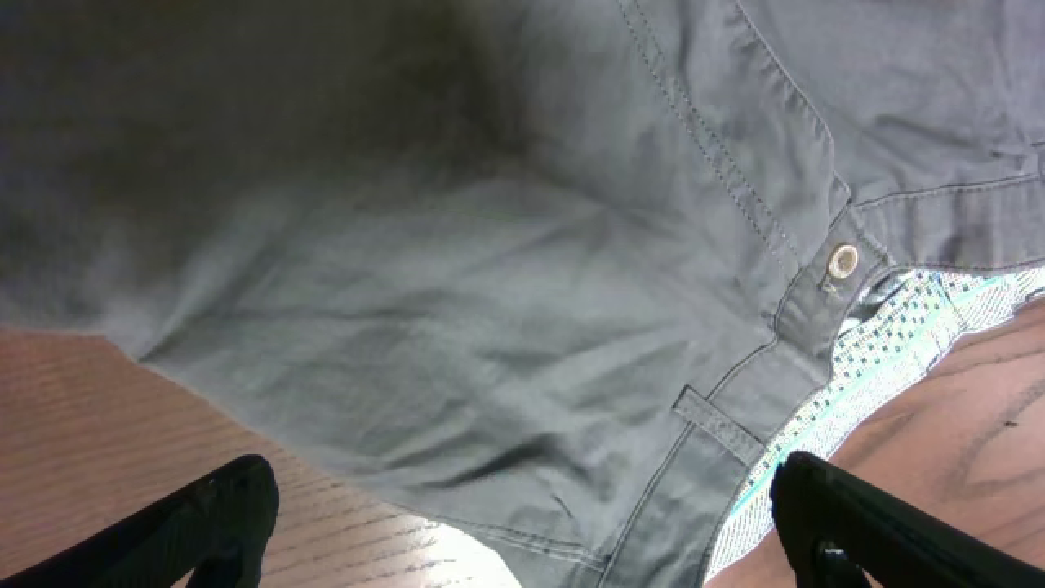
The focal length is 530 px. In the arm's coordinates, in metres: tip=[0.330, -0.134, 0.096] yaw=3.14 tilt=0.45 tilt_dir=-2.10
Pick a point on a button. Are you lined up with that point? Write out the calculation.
Button: at (843, 262)
Going straight down, the gripper lands at: (458, 365)
Gap right in the image ≈ 0.166 m
Gap up in the image ≈ 0.039 m
Image right, in the arm's axes = (cos(yaw), sin(yaw)) = (cos(3.14), sin(3.14)) = (-1.000, 0.002)
Image up, in the arm's axes = (-sin(yaw), cos(yaw)) = (-0.002, -1.000)
Move = gap right × image right + gap up × image up = 0.166 × (-1.000, 0.002) + 0.039 × (-0.002, -1.000) = (-0.166, -0.039) m
Target = tip + move = (0.330, -0.134) + (-0.166, -0.039) = (0.164, -0.173) m
Length of the move = √((-0.166)² + (-0.039)²) = 0.171 m
Lined up (within 0.02 m)? 0.171 ≥ 0.02, so no
